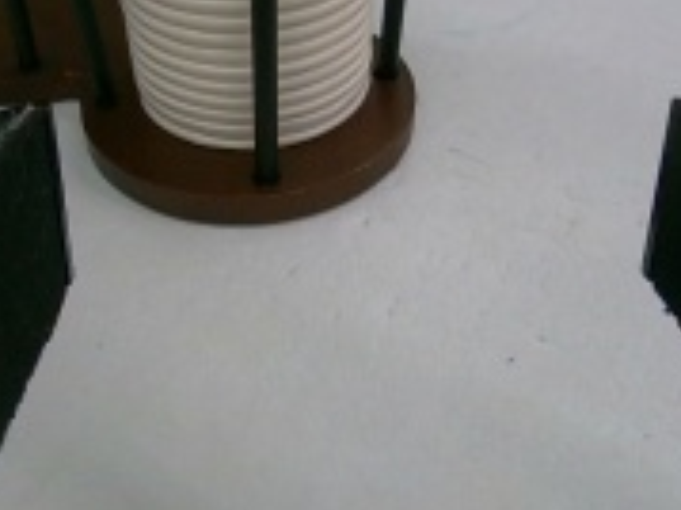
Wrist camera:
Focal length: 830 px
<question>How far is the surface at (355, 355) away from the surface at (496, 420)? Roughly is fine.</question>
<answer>36 mm.</answer>
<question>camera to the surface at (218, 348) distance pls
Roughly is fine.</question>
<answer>204 mm.</answer>
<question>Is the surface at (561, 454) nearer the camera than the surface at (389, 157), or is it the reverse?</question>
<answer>The surface at (561, 454).</answer>
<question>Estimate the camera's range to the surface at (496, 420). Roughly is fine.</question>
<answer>192 mm.</answer>
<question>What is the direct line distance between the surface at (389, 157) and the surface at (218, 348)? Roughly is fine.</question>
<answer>82 mm.</answer>
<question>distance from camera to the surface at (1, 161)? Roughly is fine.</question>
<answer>88 mm.</answer>
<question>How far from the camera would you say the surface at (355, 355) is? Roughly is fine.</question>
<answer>204 mm.</answer>
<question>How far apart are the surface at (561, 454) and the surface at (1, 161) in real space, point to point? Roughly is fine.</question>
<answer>141 mm.</answer>
